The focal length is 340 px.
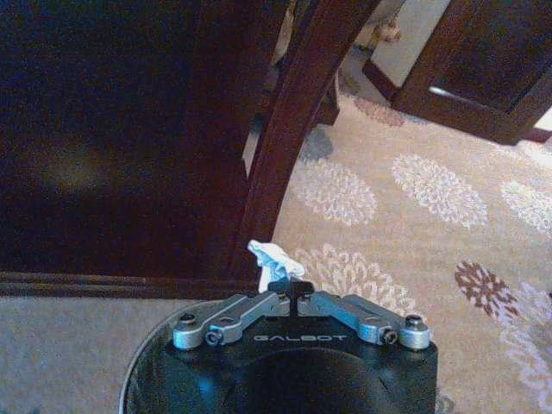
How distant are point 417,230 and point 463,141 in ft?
3.403

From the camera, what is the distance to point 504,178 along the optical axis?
1.717 m

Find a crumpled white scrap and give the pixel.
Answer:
(269, 255)

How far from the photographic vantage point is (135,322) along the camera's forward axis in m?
0.679

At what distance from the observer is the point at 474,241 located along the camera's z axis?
1.225m

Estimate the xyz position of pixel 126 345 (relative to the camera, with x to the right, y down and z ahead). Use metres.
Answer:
(-0.281, 0.263, 0.644)

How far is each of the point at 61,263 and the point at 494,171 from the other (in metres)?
1.936

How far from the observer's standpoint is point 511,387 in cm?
82.5

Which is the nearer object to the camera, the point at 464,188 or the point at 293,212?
the point at 293,212

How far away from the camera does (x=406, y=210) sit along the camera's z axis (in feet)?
4.039

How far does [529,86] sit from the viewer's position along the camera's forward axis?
1.841 meters

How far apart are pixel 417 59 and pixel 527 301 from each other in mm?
1307

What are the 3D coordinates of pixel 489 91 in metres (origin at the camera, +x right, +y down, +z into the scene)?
(1.203, -0.650, 1.854)

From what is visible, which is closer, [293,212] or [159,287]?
[159,287]

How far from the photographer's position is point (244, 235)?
0.653 m

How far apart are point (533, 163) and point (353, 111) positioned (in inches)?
47.55

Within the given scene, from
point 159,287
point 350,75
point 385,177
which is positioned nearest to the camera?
point 159,287

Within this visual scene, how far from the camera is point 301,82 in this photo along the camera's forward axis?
1.600ft
